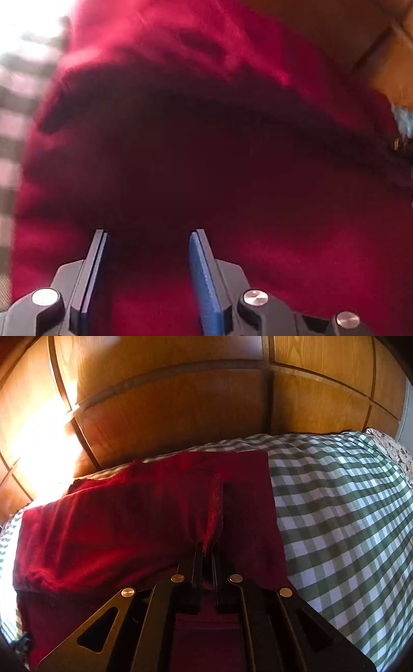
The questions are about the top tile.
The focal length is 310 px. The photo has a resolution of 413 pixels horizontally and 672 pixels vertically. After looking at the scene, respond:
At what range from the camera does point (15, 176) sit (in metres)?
0.140

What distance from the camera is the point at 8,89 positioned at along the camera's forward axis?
6.46 inches

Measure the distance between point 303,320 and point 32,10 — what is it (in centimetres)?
29.5

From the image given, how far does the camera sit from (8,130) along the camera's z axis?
0.492 ft

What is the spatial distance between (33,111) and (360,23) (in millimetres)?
494

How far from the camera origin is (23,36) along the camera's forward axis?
19.8 cm

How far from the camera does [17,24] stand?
20.1cm

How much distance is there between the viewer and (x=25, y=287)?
102 mm

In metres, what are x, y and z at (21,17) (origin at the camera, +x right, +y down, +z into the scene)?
(-0.151, -0.130, 0.209)

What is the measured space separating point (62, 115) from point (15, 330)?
0.117m

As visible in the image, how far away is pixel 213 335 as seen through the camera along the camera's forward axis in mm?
78

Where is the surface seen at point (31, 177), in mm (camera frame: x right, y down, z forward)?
(-80, 5, 128)

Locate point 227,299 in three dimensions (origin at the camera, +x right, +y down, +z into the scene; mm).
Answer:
(7, 37, 83)

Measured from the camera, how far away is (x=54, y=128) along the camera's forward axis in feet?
0.476

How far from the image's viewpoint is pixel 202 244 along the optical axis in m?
0.110
